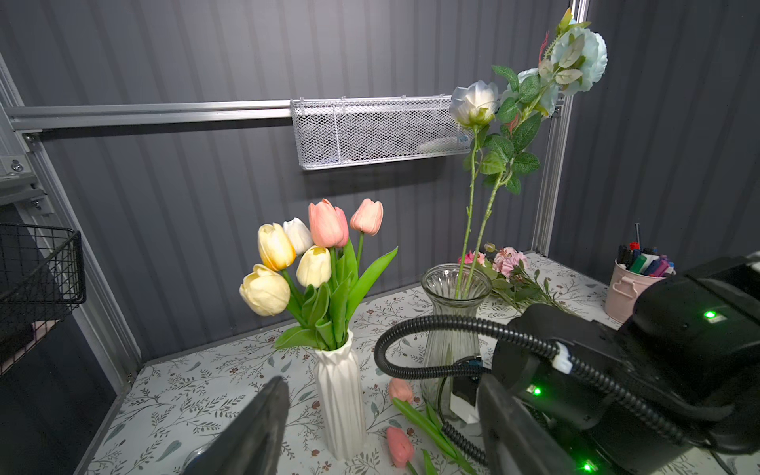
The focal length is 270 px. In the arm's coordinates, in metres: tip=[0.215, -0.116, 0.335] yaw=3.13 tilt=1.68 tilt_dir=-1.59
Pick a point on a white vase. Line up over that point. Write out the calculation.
White vase: at (339, 395)
Spot straight below the gripper: below the picture
Gap right in the picture ≈ -0.069 m
Gap up in the picture ≈ 0.179 m
Picture right, in the arm's axes = (cos(yaw), sin(yaw)) = (cos(3.13), sin(3.13)) = (-1.000, 0.012)
Picture up, in the arm's axes = (-sin(yaw), cos(yaw)) = (-0.012, -1.000)
Move = gap right · picture right + gap up · picture up = -0.069 · (-1.000, 0.012) + 0.179 · (-0.012, -1.000) = (0.067, -0.180) m
Goal = tip + move = (0.215, -0.116) + (0.067, -0.180) = (0.282, -0.296) m
Length of the move = √(0.067² + (-0.180)²) = 0.192 m
Lined up to begin with (within 0.02 m)? 0.192 ≥ 0.02, so no
